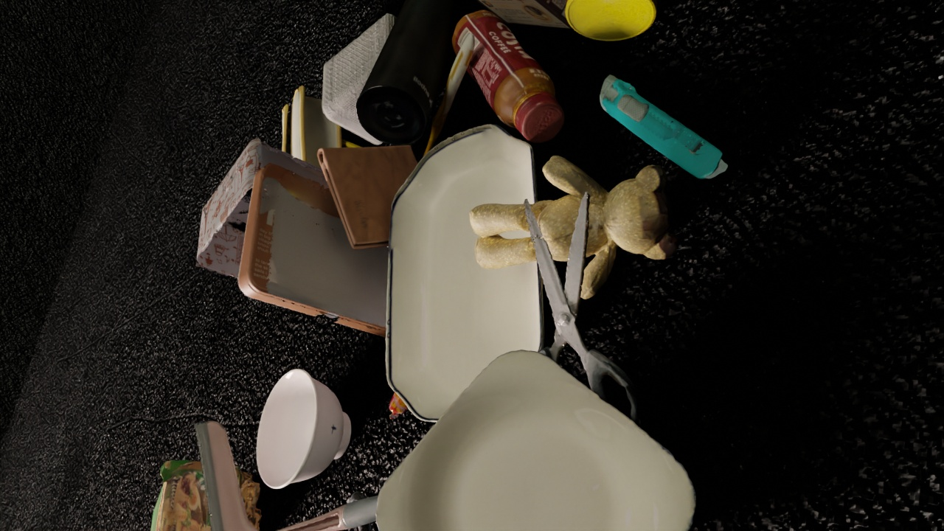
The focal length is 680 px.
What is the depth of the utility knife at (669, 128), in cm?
50.8
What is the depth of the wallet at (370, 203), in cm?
67.2
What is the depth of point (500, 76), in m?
0.600
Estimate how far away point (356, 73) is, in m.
0.741
